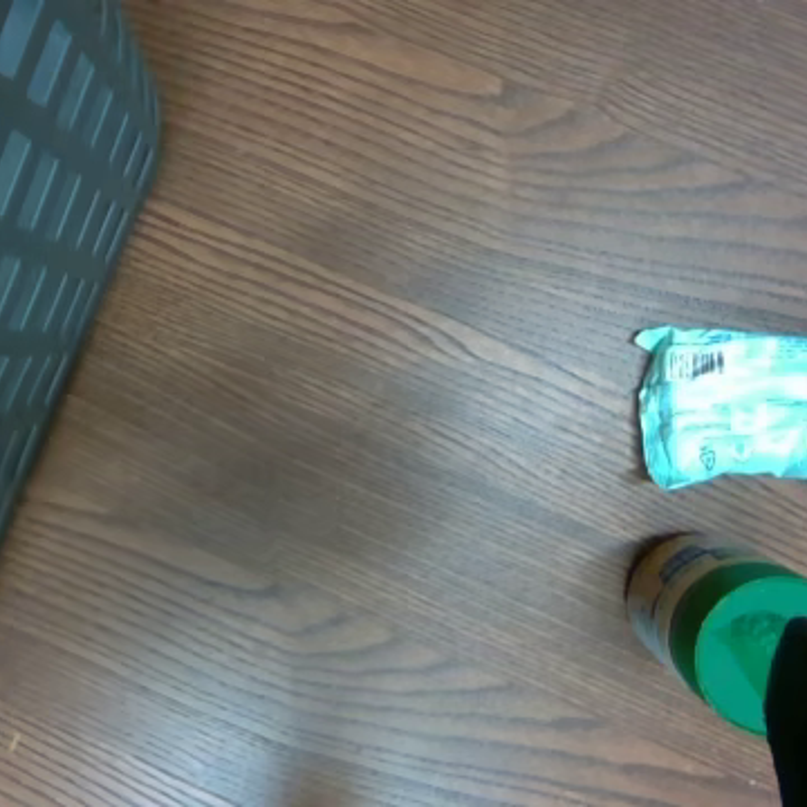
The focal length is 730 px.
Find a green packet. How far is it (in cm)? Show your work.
Location: (763, 404)
Opposite edges: (772, 475), (779, 336)
Span in pixels = √((779 − 772)² + (475 − 336)²) = 139 px
True span ≈ 6.6 cm
Depth = focal length × true span / span in pixels = 730 × 6.6 / 139 = 34.7 cm
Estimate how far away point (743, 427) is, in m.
0.342
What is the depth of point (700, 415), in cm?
34.5
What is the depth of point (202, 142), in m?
0.382
